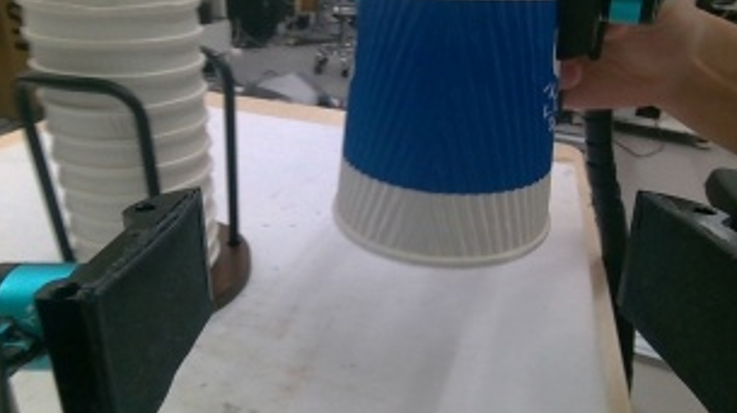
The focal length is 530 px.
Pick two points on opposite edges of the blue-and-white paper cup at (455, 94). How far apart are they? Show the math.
Real span ≈ 6.1 cm
Opposite edges: (351, 86), (556, 102)
Span in the image = √((556 − 351)² + (102 − 86)²) = 206 px
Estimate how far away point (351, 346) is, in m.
0.270
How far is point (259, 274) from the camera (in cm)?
32.3
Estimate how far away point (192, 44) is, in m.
0.248
